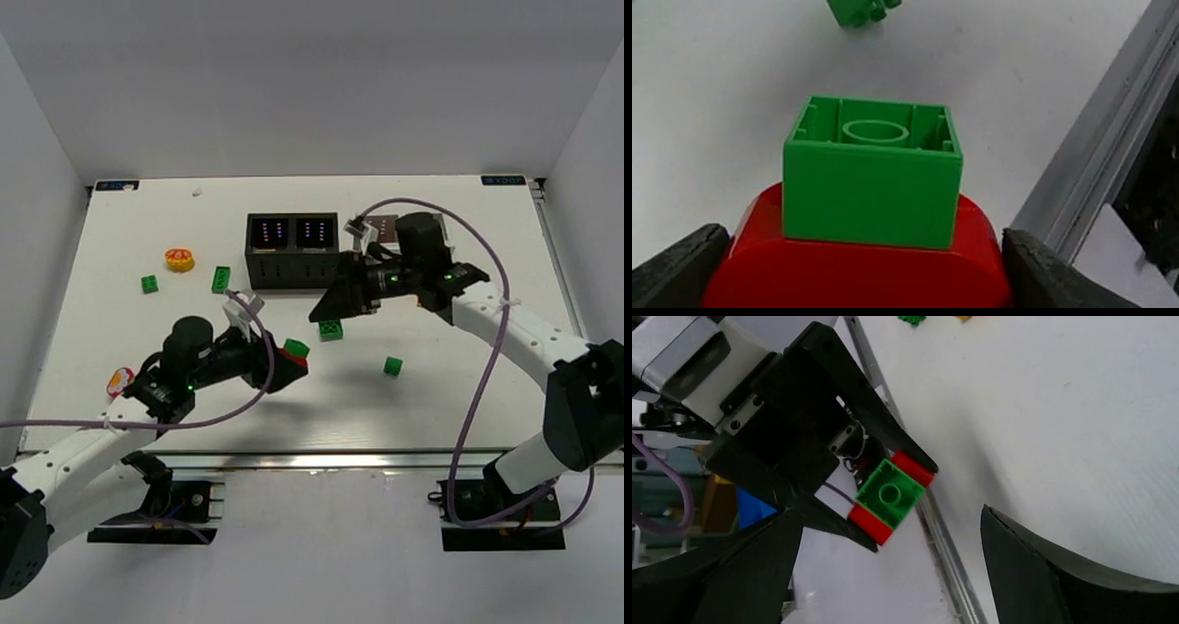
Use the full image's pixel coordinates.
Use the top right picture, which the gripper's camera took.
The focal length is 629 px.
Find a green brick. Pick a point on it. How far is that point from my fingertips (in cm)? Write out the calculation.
Where the fingertips would meet: pixel (865, 242), depth ≈ 14.9 cm
Green brick: pixel (871, 173), depth ≈ 11.0 cm
Forward = object depth − fingertip depth = 11.0 − 14.9 = -3.9 cm
Right of the fingertips ≈ 0.3 cm
Down from the fingertips ≈ -1.7 cm
Distance = √(forward² + right² + down²) = √((-3.9)² + 0.3² + (-1.7)²) = 4.3 cm
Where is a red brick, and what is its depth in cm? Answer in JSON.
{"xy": [869, 293], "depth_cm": 11.6}
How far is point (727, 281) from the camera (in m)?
0.12
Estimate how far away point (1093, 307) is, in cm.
9.4
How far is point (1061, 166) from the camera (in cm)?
43.2
